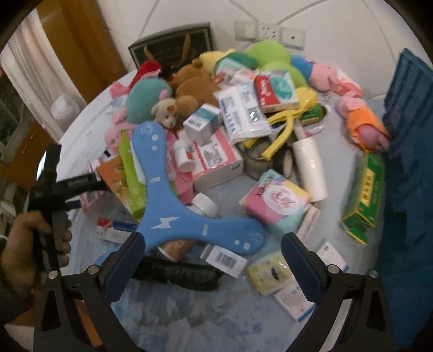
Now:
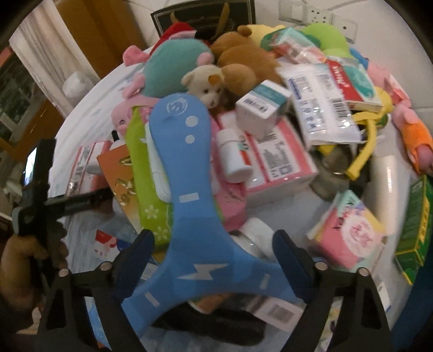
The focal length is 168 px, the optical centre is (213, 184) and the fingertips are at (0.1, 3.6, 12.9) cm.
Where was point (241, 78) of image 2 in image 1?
[186, 106]
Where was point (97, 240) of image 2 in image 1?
[98, 225]
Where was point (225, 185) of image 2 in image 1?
[180, 174]
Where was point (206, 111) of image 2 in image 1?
[163, 131]
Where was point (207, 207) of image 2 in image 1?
[165, 184]
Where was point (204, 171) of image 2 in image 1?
[162, 165]
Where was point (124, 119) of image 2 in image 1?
[115, 139]
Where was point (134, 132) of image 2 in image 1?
[124, 146]
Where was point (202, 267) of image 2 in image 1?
[164, 219]
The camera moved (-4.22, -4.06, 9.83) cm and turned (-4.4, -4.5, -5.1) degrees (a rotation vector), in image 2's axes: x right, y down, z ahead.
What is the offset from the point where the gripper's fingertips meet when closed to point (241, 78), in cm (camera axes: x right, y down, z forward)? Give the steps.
Same point in image 1: (186, 106)
Lens distortion: too large to triangulate
Depth by eye: about 15.4 cm
Right of the camera: about 3.1 cm
Down from the camera: about -11.6 cm
Offset = (right, down, depth) - fingertips = (3.1, -11.6, 15.4) - (0.1, 3.6, 12.9) = (3.0, -15.2, 2.5) cm
Between the fingers? no
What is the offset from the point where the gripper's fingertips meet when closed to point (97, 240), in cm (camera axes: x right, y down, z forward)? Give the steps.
Same point in image 1: (98, 225)
Lens distortion: too large to triangulate
Depth by eye: about 18.5 cm
Right of the camera: about -16.3 cm
Down from the camera: about 7.8 cm
Offset = (right, down, depth) - fingertips = (-16.3, 7.8, 18.5) - (0.1, 3.6, 12.9) = (-16.4, 4.2, 5.6) cm
Between the fingers? no
